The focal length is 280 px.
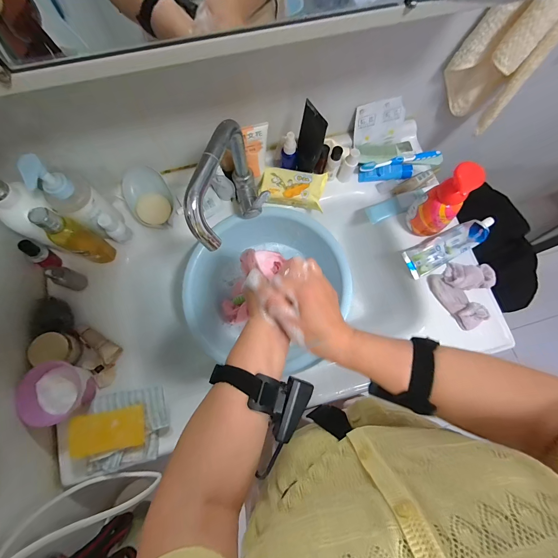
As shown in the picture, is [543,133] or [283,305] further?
[543,133]

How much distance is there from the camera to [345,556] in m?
0.176

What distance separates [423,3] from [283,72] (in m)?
0.265

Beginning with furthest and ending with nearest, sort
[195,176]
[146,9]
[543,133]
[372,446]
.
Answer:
1. [543,133]
2. [146,9]
3. [195,176]
4. [372,446]

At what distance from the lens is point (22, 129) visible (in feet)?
1.525

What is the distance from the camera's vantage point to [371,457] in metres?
0.269

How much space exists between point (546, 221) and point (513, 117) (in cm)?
61.5

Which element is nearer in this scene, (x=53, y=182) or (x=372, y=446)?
(x=372, y=446)

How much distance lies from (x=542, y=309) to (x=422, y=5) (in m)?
1.808

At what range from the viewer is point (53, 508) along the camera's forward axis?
0.391 meters

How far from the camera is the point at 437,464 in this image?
219 mm

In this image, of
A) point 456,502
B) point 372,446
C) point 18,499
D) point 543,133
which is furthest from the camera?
point 543,133

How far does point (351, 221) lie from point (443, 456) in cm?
49.3

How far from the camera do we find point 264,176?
1.809 feet

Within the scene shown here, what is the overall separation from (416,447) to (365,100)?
63.4cm

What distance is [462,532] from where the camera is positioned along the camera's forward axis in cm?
16.9

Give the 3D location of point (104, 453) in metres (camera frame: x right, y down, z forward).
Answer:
(-0.266, 0.265, 0.426)

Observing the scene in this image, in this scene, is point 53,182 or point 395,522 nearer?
point 395,522

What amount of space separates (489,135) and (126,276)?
1.785 meters

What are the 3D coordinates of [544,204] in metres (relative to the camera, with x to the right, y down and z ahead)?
(1.401, -0.394, 1.482)

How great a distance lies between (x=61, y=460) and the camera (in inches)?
17.63

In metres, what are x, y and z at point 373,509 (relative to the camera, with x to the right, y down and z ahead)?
(0.069, 0.167, 0.203)

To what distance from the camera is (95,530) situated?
45.5 cm
